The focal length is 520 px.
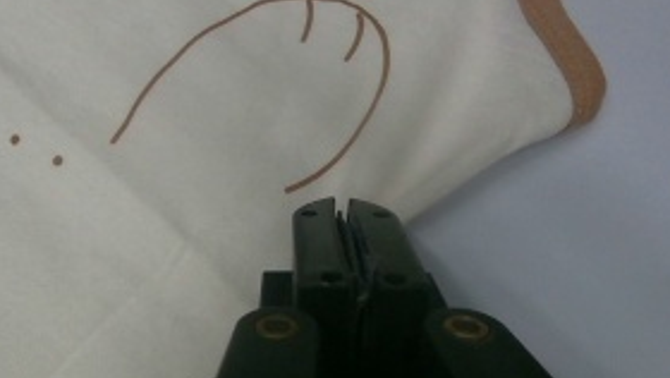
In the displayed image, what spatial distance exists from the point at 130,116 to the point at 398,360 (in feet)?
0.28

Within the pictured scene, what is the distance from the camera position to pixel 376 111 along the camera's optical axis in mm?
128

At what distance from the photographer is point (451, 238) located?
0.12 meters

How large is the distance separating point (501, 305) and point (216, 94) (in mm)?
81

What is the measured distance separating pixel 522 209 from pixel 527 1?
61 millimetres

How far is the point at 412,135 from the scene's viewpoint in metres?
0.12

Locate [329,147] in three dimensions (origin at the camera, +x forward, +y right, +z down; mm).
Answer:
(123, -2, -10)

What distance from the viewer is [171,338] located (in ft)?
0.33

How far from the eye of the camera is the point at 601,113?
13.2 centimetres

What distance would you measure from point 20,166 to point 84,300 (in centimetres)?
3.7

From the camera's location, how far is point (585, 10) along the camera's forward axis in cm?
14.6

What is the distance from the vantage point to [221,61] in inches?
5.13

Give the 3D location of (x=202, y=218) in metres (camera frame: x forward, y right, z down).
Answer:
(0.112, -0.029, 0.007)

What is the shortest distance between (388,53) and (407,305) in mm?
79

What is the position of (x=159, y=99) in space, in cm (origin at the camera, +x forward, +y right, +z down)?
(12.4, -4.3, -2.2)

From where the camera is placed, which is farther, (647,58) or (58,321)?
(647,58)

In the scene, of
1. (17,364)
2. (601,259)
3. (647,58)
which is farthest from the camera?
(647,58)

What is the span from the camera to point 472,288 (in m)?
0.11

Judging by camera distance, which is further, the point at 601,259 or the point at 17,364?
the point at 601,259

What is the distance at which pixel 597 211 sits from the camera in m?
0.12

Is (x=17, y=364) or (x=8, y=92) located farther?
(x=8, y=92)

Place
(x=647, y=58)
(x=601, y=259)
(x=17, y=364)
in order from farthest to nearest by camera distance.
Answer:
(x=647, y=58), (x=601, y=259), (x=17, y=364)
